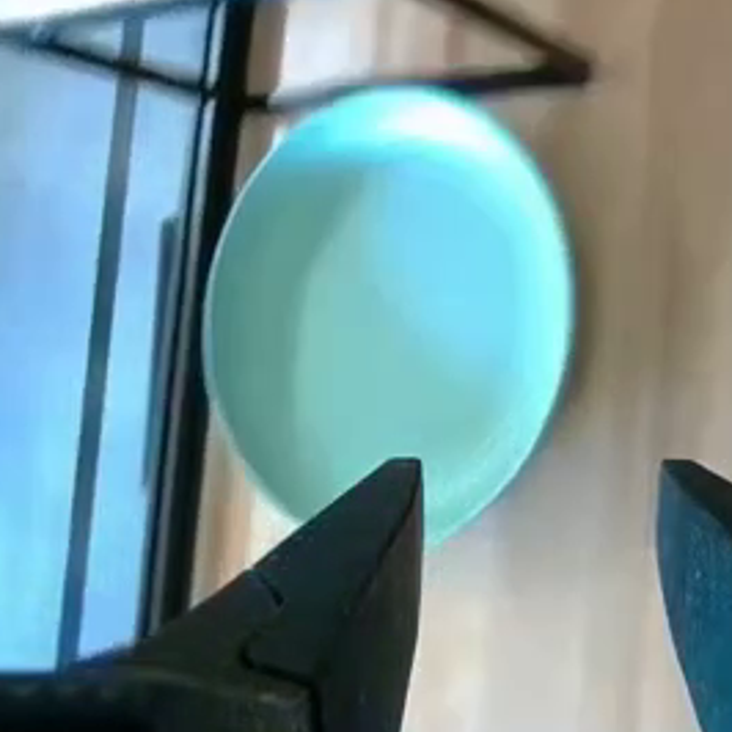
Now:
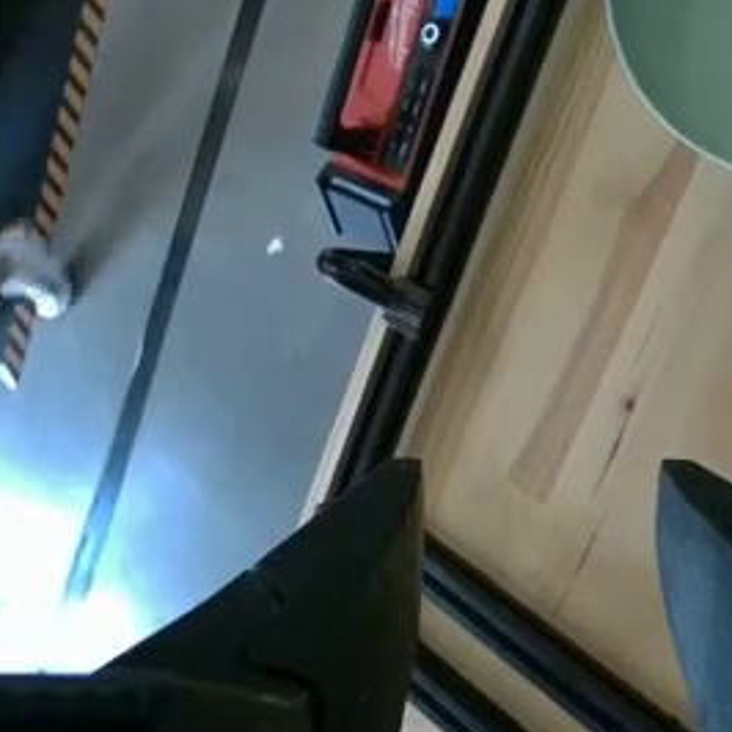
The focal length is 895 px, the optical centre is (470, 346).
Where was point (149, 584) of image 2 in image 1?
out of view
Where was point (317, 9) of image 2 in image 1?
hidden
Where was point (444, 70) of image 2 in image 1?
hidden
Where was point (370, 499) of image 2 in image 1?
on the gripper
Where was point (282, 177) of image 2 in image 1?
hidden
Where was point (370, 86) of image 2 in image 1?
hidden
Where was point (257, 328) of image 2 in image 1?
hidden
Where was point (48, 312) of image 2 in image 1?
out of view
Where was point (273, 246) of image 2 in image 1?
hidden
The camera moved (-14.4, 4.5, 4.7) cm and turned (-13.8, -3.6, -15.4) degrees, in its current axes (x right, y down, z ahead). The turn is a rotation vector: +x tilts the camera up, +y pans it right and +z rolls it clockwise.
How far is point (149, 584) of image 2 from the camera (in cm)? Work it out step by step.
In image 1: out of view, so can't triangulate
Estimated depth ≈ 210.0 cm
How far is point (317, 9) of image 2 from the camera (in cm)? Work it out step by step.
In image 1: hidden, so can't triangulate
Estimated depth ≈ 175.2 cm
